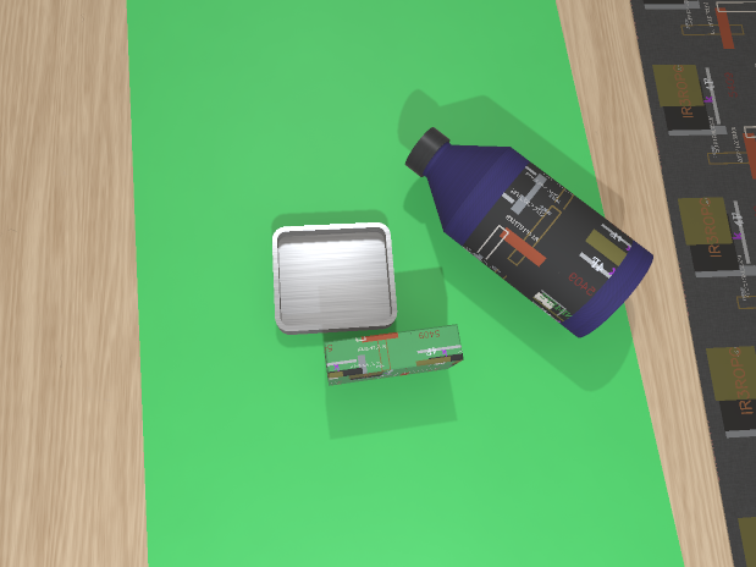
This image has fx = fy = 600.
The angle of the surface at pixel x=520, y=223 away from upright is 64 degrees.
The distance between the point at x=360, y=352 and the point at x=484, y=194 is 117 millimeters.
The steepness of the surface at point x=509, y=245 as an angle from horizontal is 50 degrees.
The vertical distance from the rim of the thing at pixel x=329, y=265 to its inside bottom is 10 millimeters.
